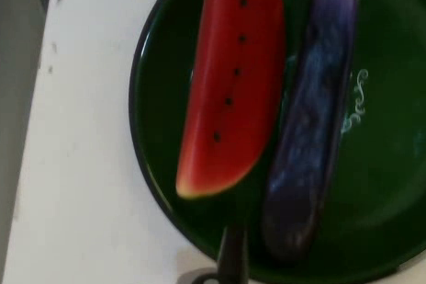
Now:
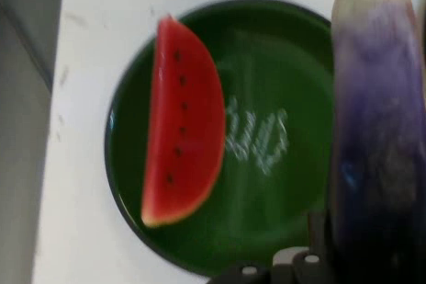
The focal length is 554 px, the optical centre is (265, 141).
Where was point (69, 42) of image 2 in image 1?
out of view
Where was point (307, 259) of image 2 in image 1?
on the gripper
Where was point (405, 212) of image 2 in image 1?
moved
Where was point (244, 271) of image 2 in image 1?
on the gripper
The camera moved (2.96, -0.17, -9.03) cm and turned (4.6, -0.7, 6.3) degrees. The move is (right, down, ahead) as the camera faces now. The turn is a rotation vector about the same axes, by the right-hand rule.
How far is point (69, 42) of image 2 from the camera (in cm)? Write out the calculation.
In image 1: out of view, so can't triangulate
Estimated depth ≈ 50.5 cm
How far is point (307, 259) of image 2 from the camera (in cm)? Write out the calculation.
In image 1: it moves with the camera, so can't triangulate
Estimated depth ≈ 14.1 cm
